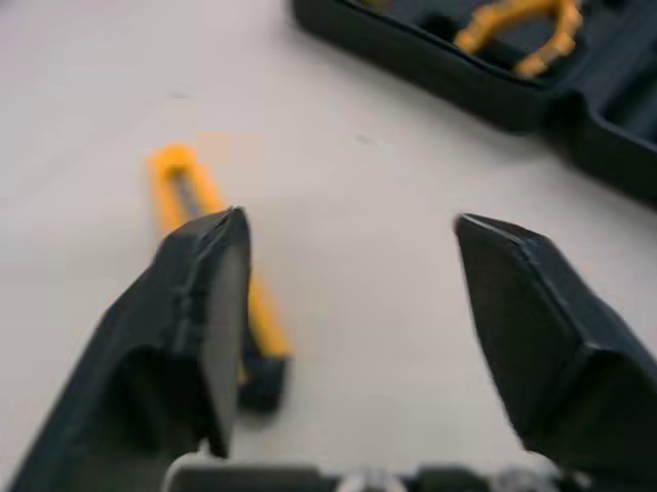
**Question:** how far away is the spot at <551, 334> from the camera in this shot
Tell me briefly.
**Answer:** I'd estimate 6.1 cm.

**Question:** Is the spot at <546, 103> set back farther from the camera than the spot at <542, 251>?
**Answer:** yes

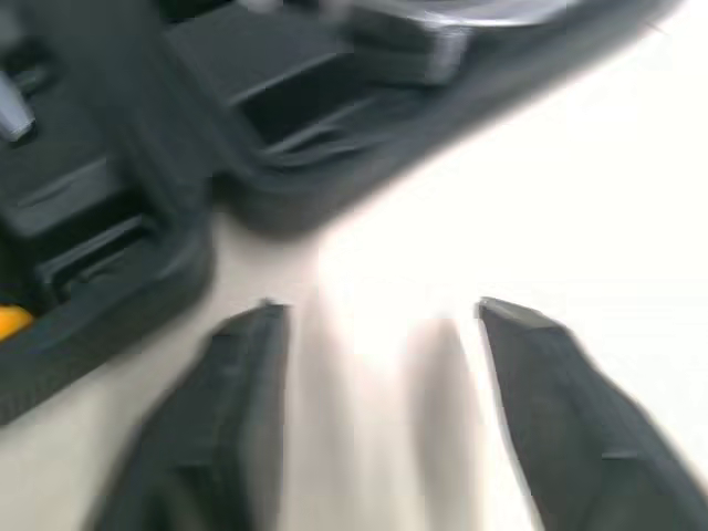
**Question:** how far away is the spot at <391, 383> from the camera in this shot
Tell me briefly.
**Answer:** I'd estimate 10.3 cm.

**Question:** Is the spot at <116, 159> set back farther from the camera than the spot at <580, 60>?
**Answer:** no

